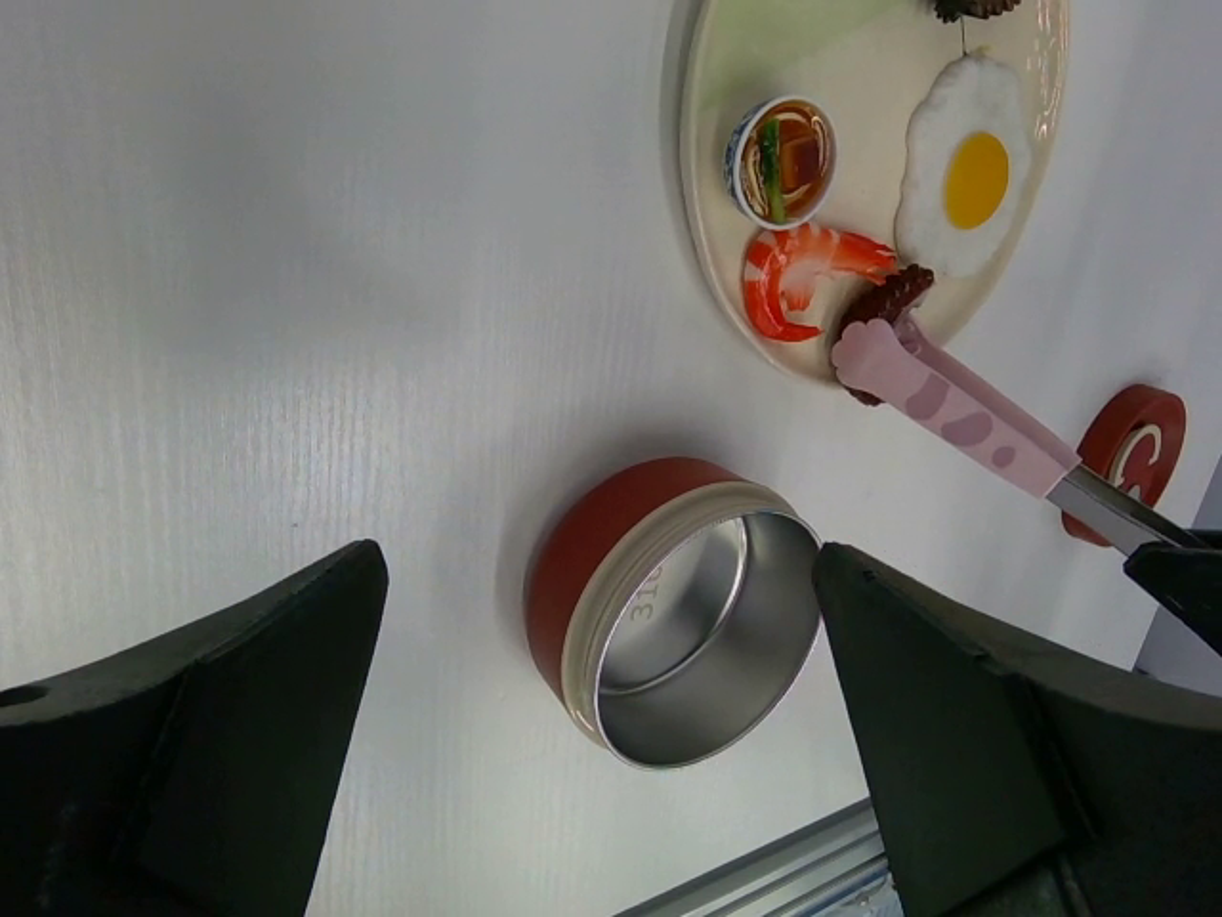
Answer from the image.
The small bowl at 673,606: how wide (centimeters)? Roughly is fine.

11cm

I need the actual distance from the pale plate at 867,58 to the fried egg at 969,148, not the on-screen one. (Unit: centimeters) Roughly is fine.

7cm

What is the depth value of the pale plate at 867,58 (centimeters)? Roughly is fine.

28cm

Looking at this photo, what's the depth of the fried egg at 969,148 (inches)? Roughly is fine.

12in

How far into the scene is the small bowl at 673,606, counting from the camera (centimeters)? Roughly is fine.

32cm

